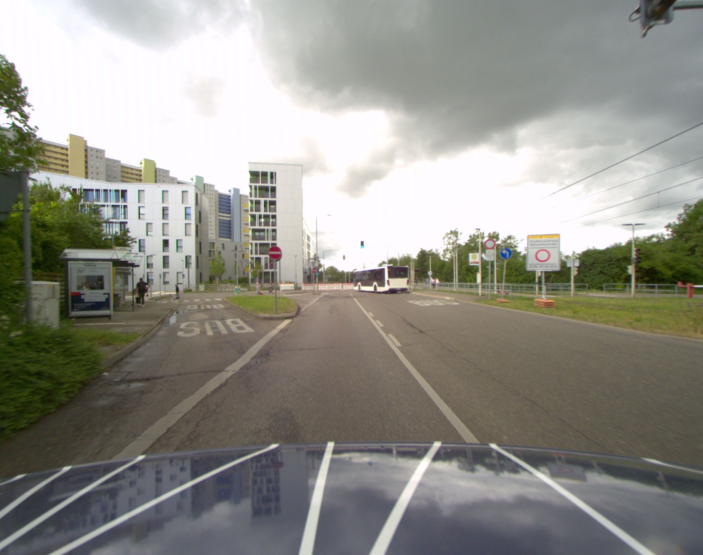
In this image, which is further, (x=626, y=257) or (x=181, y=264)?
(x=181, y=264)

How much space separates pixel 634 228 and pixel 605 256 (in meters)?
16.0

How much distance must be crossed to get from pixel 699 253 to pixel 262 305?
5514 centimetres

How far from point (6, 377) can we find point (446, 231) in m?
74.6

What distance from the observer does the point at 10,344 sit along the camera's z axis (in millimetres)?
3817

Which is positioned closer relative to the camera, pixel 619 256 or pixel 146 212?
pixel 619 256

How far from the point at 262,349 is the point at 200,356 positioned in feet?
4.68

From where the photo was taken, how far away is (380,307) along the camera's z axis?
57.9 feet

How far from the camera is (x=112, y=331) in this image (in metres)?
9.41

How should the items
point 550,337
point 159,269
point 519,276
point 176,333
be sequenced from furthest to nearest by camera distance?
point 159,269, point 519,276, point 176,333, point 550,337

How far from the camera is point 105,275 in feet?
36.3

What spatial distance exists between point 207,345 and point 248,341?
3.59 ft

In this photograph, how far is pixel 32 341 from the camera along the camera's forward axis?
13.2ft

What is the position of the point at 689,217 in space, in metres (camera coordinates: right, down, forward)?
(46.26, -8.13, 46.94)

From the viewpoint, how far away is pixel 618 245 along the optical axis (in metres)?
39.0

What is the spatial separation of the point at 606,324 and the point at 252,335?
1063 cm

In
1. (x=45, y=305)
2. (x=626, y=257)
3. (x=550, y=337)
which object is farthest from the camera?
(x=626, y=257)

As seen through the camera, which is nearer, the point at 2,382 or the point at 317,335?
the point at 2,382

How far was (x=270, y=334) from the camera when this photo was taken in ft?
32.1

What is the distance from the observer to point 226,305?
2176 cm

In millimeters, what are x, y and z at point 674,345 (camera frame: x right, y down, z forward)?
(6886, 1474, 7238)

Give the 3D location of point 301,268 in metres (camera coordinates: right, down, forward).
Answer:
(-10.39, -1.67, 62.73)

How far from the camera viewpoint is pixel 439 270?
75.0 metres
